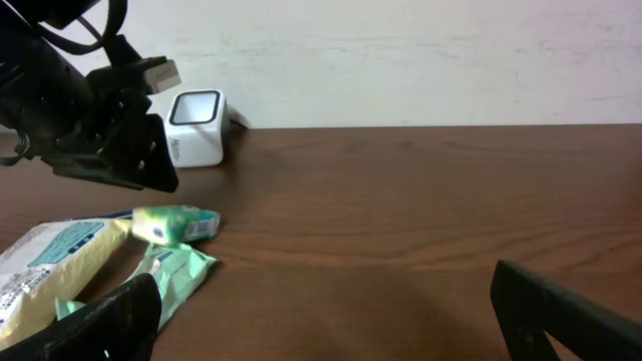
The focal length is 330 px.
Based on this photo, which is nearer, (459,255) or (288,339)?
(288,339)

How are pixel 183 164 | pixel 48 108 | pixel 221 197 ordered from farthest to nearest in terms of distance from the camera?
pixel 183 164 → pixel 221 197 → pixel 48 108

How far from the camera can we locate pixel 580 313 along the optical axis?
0.063m

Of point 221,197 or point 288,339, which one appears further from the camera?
point 221,197

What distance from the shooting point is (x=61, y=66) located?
232 millimetres

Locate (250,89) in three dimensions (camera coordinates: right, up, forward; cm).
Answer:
(-12.0, 15.8, 57.7)

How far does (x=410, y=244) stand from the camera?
34.0cm

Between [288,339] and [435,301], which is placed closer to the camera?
[288,339]

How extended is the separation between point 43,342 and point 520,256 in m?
0.362

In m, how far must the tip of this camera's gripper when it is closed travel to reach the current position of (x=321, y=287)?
0.213

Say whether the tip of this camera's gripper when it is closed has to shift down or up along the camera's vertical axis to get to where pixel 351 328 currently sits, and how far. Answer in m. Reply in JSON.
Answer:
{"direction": "down", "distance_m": 0.085}

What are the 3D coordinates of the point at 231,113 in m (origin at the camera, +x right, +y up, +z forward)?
(-0.161, 0.121, 0.603)

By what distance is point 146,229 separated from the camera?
0.319 meters

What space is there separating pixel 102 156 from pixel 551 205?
18.21 inches

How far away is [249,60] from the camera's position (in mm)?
549

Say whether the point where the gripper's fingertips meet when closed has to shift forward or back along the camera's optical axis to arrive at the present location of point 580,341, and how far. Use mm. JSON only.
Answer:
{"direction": "back", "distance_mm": 34}

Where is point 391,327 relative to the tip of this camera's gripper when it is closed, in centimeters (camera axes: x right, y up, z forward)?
(5.9, -8.4, 16.6)

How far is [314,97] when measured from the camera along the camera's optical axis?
0.574 metres

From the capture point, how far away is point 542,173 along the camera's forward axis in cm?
44.2

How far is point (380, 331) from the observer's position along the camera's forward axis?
0.845ft

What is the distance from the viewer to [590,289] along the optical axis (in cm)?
28.2

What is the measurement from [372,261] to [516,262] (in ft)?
0.452

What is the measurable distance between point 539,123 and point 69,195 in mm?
754

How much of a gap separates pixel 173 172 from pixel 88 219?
99mm

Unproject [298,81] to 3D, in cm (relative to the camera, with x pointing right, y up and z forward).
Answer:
(-3.4, 16.8, 56.1)

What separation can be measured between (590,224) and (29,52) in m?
0.524

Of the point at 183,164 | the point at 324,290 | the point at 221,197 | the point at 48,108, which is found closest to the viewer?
the point at 48,108
